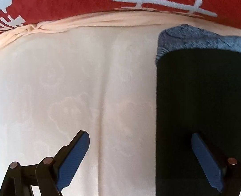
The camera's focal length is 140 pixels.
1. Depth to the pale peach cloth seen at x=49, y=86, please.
223 mm.
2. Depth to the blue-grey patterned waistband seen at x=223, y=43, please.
123 mm.
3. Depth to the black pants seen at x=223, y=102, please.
114 mm.
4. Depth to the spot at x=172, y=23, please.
209 mm.
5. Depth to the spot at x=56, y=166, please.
70 mm.
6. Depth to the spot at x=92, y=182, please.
195 mm.
